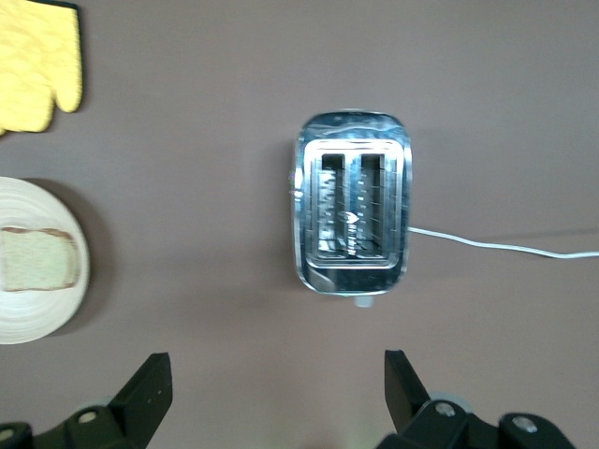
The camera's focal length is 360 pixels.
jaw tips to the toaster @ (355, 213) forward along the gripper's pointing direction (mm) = 325
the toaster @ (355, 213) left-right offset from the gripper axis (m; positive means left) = -0.08
